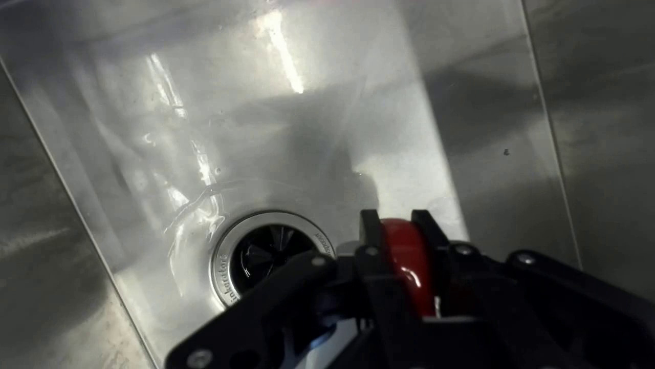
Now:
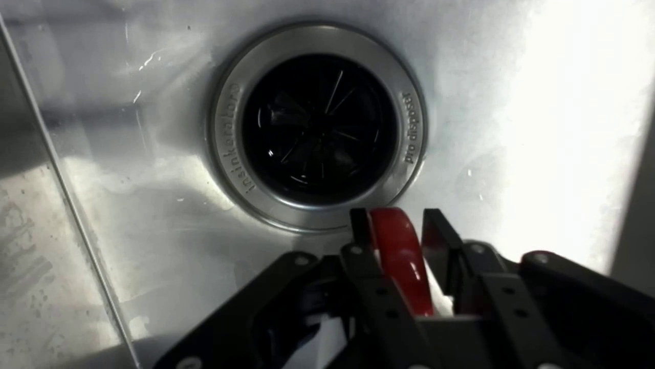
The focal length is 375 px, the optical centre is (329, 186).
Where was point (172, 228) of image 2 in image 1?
hidden
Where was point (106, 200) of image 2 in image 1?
[165, 333]
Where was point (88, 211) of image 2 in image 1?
[155, 343]
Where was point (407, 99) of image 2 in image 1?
[321, 234]
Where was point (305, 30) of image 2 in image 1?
[255, 214]
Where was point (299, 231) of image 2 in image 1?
hidden
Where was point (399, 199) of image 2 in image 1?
hidden
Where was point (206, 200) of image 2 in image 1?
hidden
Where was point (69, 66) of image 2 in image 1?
[137, 265]
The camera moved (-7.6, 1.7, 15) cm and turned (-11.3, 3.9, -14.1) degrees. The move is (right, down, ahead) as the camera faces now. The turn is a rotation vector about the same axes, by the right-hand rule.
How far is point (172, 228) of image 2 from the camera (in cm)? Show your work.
Match in image 1: hidden, so can't triangulate
Depth by eye ≈ 22.8 cm
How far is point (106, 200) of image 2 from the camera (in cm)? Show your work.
Match in image 1: (165, 333)
Lens distortion: small
Corrected for the turn = (165, 333) rotated by (11.3, -3.9, 14.1) degrees = (120, 211)
Disparity in x = 120 − 106 = 14 px
Pixels from centre = 120 − 329 = -209 px
Depth = (focal length × move right − pixels from centre × move ahead) / disparity = (375 × (-7.6) − (-209) × 15) / 14 = (-2850 − (-3135)) / 14 = 285 / 14 = 20.4 cm
